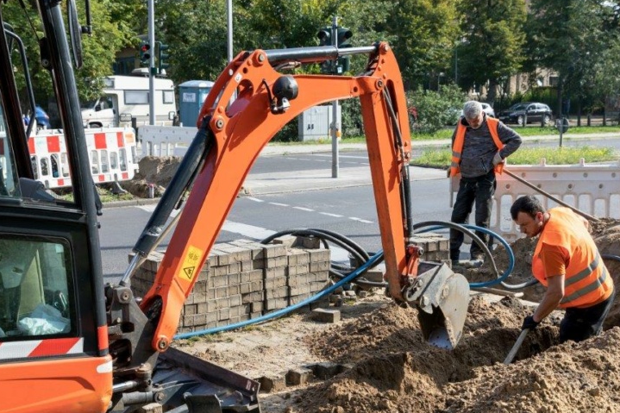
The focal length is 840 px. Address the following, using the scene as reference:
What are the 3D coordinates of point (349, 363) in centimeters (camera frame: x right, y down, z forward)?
(32, 128, 685)

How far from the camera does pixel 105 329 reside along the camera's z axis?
414 cm

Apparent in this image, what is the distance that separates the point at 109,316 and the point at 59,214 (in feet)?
2.51

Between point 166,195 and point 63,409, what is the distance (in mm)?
1373

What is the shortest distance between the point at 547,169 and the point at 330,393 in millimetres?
6679

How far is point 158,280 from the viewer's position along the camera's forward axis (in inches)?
187

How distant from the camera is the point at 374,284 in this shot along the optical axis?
8873 millimetres

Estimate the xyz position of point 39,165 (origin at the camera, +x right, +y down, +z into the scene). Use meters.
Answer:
(-1.75, -0.27, 5.46)

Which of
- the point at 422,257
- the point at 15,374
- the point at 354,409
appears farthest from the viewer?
the point at 422,257

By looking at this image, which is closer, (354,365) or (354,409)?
(354,409)

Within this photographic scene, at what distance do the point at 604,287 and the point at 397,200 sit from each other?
1782 millimetres

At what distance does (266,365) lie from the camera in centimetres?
702

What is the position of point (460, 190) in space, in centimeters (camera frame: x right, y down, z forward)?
(198, -20, 1108)

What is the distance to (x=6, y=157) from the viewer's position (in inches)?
159

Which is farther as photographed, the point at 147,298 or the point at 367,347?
the point at 367,347

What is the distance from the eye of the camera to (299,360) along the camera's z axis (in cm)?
712

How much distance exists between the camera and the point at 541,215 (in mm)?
6357

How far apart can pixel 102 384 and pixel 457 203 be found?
768 centimetres

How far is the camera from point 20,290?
3.94 m

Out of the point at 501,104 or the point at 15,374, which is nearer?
the point at 15,374

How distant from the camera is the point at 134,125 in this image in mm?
36506

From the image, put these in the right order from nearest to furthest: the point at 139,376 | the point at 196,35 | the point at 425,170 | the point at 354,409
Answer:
the point at 139,376 → the point at 354,409 → the point at 425,170 → the point at 196,35

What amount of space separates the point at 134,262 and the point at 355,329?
131 inches
